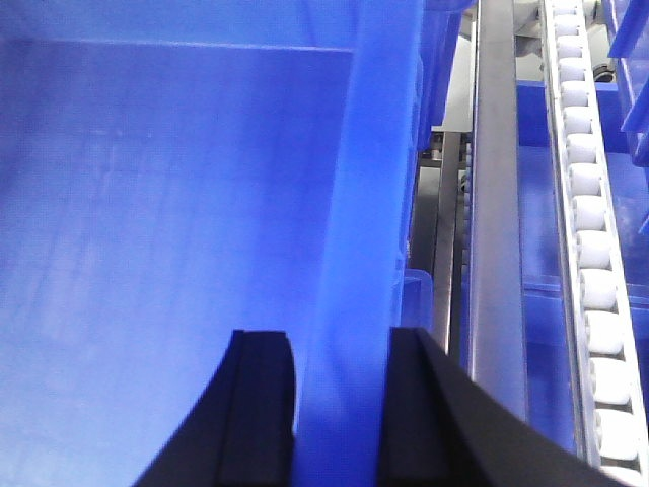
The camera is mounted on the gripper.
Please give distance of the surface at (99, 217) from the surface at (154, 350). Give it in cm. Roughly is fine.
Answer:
9 cm
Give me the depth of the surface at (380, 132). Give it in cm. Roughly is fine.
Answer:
15 cm
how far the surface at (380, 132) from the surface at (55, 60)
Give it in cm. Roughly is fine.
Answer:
28 cm
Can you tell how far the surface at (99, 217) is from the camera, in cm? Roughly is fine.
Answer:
30 cm
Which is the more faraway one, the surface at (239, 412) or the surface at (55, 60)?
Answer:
The surface at (55, 60)
